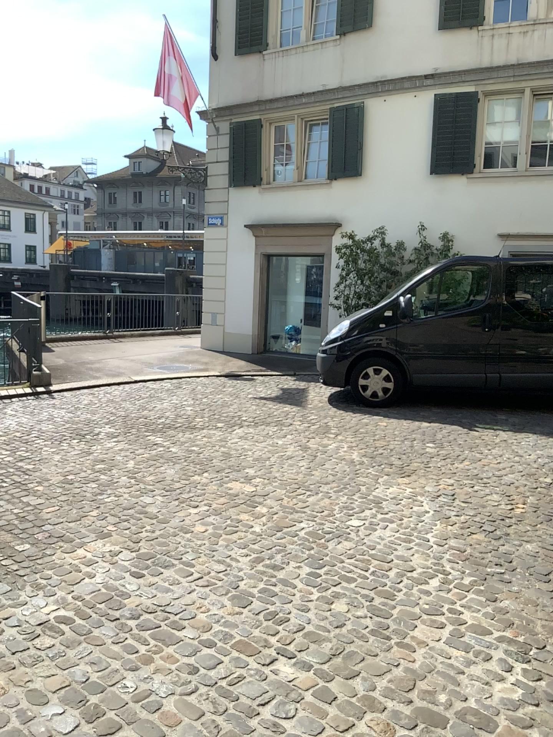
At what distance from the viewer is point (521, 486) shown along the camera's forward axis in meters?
4.68

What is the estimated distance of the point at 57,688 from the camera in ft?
7.42

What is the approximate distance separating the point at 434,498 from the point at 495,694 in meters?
2.15

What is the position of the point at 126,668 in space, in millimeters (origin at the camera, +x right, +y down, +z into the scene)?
(-581, 1161, 2377)

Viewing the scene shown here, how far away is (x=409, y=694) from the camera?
226 centimetres

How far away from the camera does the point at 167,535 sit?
3631 millimetres

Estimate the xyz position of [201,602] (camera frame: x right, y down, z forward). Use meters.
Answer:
(-0.36, 1.10, 2.89)

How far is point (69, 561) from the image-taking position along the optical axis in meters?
3.27

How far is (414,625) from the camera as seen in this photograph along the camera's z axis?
2.72 metres

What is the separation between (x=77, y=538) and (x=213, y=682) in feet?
5.09

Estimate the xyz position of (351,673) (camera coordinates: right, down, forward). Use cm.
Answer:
(28, 118, 237)

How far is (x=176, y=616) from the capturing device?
2.75 meters

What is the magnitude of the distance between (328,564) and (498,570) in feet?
2.99

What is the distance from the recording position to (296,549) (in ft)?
11.4

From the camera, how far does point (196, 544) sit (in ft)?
11.6
